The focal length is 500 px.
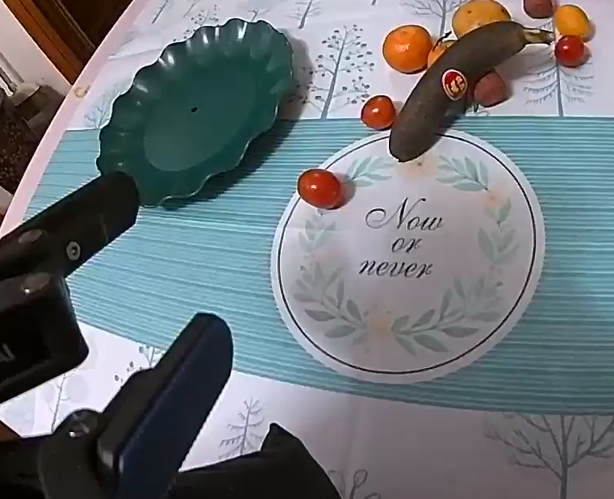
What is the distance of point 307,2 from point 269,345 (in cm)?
39.8

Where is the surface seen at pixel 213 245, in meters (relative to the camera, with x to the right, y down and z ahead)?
(-0.081, -0.002, 0.420)

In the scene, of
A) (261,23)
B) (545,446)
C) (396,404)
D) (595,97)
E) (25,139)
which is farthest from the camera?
(25,139)

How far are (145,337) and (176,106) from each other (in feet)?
0.831

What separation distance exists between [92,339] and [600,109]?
0.489 metres

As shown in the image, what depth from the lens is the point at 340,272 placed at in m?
0.360

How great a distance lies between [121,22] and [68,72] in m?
0.805

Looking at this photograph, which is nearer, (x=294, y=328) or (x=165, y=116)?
(x=294, y=328)

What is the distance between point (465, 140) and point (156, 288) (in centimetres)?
29.2

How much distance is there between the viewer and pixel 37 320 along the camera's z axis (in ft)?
0.292

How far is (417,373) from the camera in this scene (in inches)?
12.10

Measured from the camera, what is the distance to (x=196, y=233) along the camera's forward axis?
0.433 meters

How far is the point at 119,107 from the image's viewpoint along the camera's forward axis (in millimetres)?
538

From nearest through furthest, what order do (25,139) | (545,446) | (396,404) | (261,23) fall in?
(545,446)
(396,404)
(261,23)
(25,139)

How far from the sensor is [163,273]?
16.93 inches

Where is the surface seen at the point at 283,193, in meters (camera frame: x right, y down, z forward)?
(-0.020, -0.046, 0.414)

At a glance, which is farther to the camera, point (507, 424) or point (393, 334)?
point (393, 334)

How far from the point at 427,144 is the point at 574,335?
18.4 cm

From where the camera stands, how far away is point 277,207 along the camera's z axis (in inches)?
16.12

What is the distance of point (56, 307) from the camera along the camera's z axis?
0.091 meters

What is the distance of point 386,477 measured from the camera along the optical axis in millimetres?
286

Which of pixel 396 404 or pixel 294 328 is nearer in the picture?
pixel 396 404

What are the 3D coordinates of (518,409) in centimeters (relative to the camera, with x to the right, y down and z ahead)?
(12.2, 10.2, 27.0)
